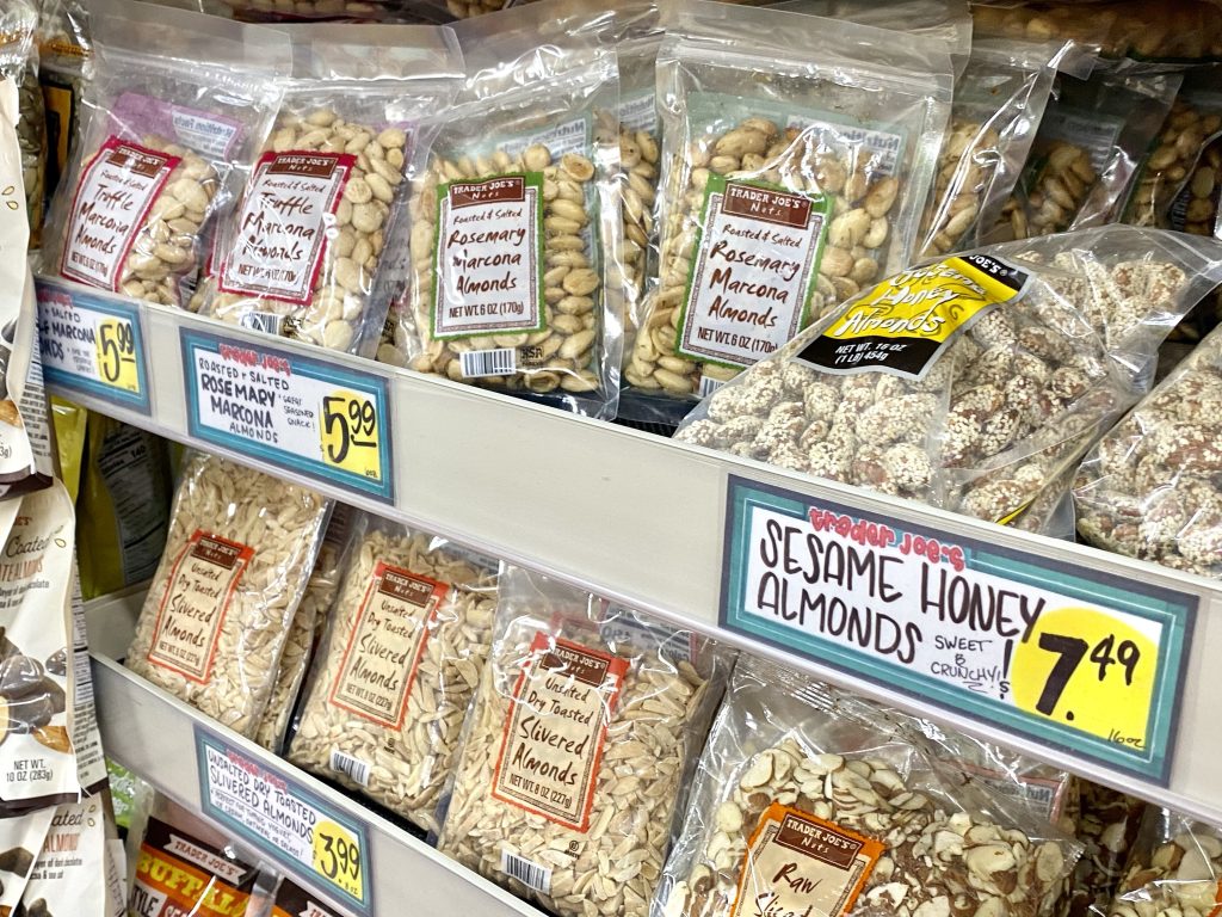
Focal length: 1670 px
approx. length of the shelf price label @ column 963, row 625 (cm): 17.0
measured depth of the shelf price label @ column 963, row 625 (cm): 59.8
